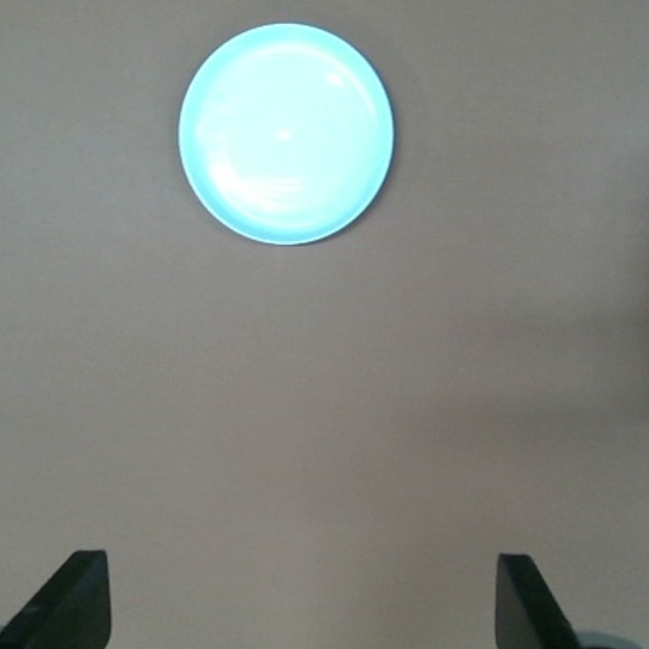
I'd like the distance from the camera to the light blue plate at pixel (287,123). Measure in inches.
approx. 22.7 inches
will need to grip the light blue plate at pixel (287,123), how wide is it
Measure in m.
approx. 0.187 metres
